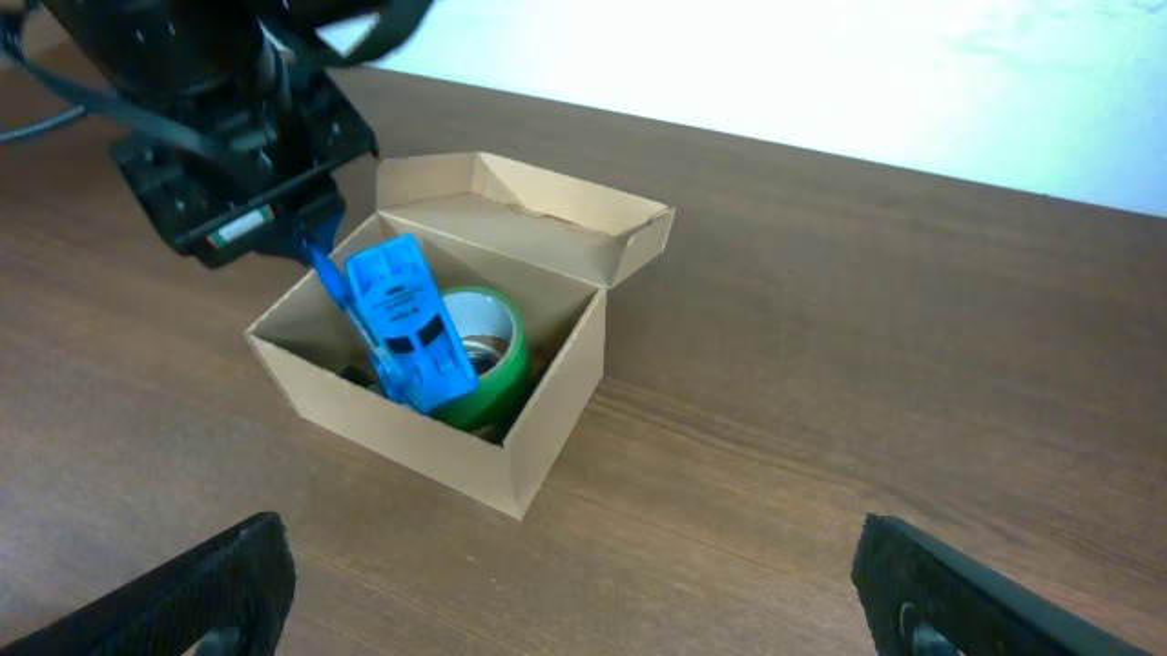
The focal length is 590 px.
grip width for the blue case at pixel <394, 288> (cm): 4.6
